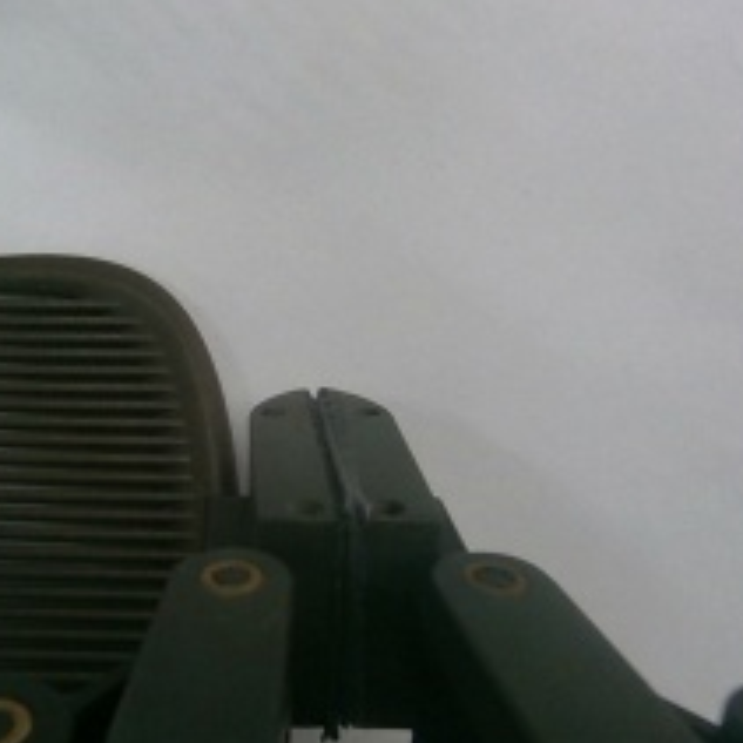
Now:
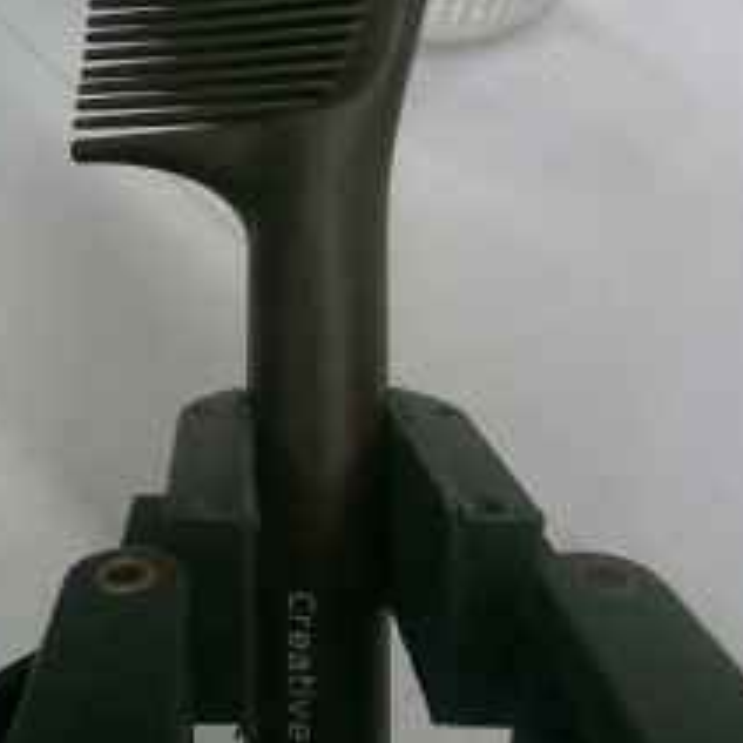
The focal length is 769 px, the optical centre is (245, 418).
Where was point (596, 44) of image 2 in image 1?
out of view
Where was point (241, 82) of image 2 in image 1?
moved
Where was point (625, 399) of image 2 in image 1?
hidden
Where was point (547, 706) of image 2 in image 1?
on the gripper
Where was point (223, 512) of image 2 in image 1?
on the gripper
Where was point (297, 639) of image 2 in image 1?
moved
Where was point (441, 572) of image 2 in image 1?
on the gripper
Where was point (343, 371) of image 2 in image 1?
moved
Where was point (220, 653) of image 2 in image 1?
on the gripper
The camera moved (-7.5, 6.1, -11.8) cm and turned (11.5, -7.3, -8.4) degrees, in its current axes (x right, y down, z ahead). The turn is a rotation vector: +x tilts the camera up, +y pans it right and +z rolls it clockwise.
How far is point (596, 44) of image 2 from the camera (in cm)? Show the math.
In image 1: out of view, so can't triangulate
Depth by eye ≈ 27.9 cm
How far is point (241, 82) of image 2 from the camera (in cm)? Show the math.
In image 1: it moved, so can't triangulate
Depth by eye ≈ 8.8 cm
